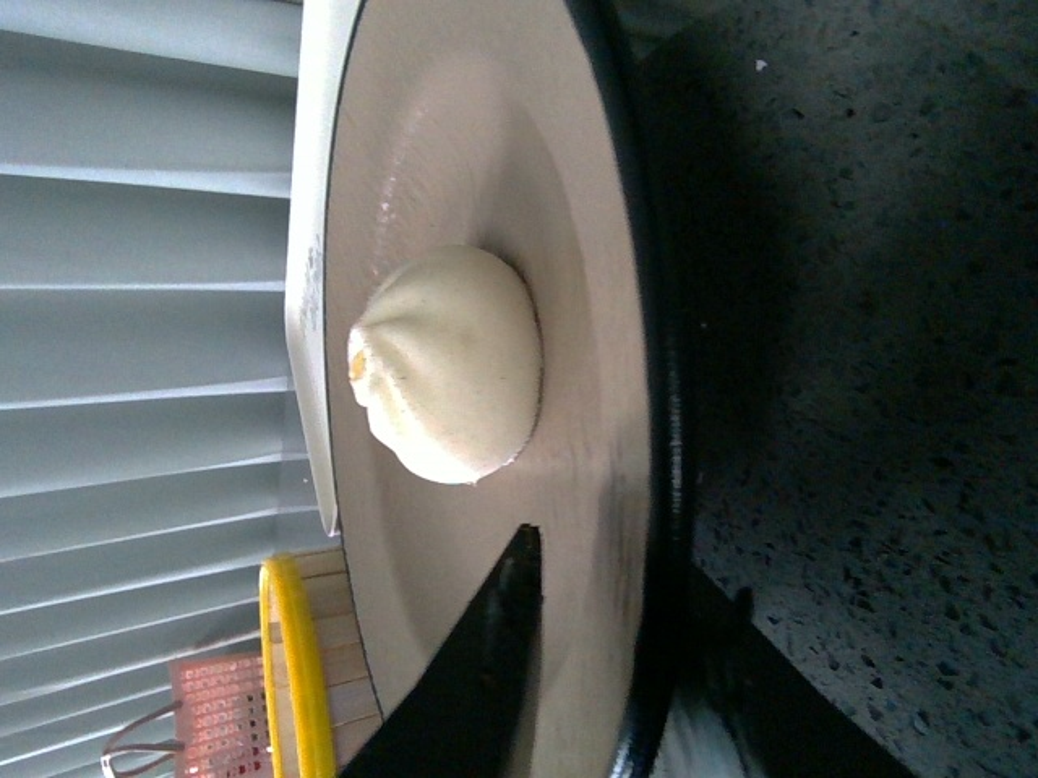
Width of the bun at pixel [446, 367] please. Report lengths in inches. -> approximately 1.7 in
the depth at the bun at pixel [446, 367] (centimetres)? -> approximately 13.7 cm
